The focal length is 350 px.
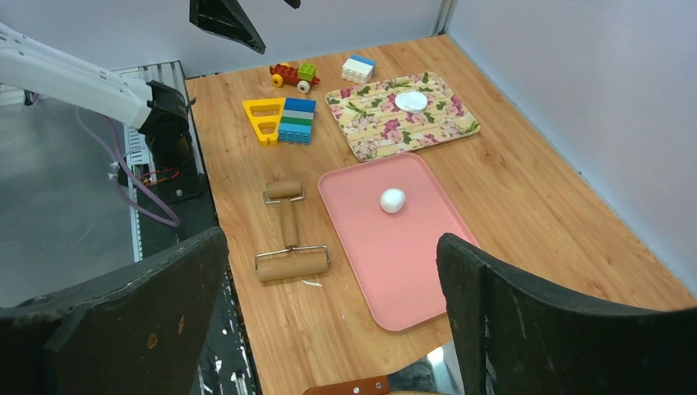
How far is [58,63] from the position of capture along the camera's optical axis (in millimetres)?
449

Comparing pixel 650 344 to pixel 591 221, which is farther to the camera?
pixel 591 221

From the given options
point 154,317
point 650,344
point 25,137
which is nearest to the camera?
point 650,344

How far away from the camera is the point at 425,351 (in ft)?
1.664

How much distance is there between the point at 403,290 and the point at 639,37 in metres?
0.581

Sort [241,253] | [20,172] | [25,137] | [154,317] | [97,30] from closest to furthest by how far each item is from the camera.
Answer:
[154,317]
[241,253]
[20,172]
[25,137]
[97,30]

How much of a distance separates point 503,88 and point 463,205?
0.403m

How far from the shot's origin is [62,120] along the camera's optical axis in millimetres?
701

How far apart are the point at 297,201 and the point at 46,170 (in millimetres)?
457

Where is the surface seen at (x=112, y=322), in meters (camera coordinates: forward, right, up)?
(0.074, -0.049, -0.027)

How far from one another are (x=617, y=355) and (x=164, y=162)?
2.233ft

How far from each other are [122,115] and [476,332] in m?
0.582

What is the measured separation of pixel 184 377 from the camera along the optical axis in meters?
0.107

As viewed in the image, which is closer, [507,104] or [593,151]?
[593,151]

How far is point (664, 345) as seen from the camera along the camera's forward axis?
0.045 m

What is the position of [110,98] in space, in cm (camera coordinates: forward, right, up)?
(49.7, -33.4, 13.8)

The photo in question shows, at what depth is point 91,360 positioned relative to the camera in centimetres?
6.8

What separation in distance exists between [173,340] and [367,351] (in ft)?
1.470

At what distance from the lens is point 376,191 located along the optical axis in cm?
66.1

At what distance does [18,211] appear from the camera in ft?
1.902

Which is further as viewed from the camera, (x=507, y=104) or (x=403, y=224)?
(x=507, y=104)

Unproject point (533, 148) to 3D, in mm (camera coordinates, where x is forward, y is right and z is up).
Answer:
(762, 409, 102)

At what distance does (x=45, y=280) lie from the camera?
51.9 centimetres
